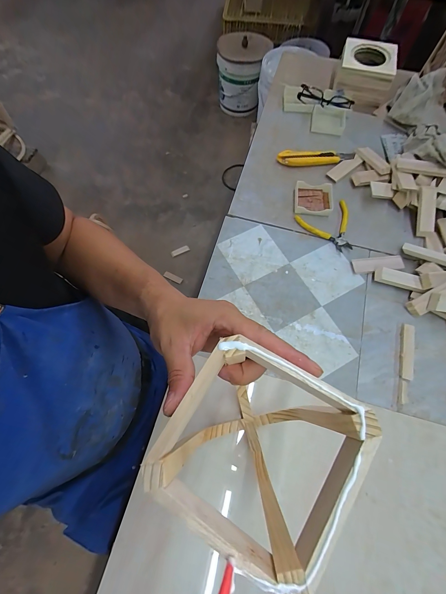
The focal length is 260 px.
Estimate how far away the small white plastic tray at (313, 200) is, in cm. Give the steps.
Edge pixels: (293, 198), (332, 198)
True size across the line of sight ~ 8.2 cm
Size in the image = 332 - 293 = 39 px
Distance = focal length * true size / size in the image = 260 * 8.2 / 39 = 54.7 cm
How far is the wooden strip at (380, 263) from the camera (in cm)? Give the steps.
Edge pixels: (352, 267), (403, 261)
True size across the line of sight ~ 9.9 cm
Size in the image = sqrt((403 - 352)**2 + (267 - 261)**2) = 51 px
Distance = focal length * true size / size in the image = 260 * 9.9 / 51 = 50.5 cm
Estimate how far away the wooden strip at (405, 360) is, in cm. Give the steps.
Edge pixels: (406, 323), (403, 406)
True size across the line of sight ~ 14.2 cm
Size in the image = sqrt((406 - 403)**2 + (406 - 323)**2) = 83 px
Distance = focal length * true size / size in the image = 260 * 14.2 / 83 = 44.5 cm
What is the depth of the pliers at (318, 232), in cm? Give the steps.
Edge pixels: (295, 221), (347, 205)
True size across the line of sight ~ 10.9 cm
Size in the image = sqrt((347 - 295)**2 + (221 - 205)**2) = 54 px
Distance = focal length * true size / size in the image = 260 * 10.9 / 54 = 52.5 cm
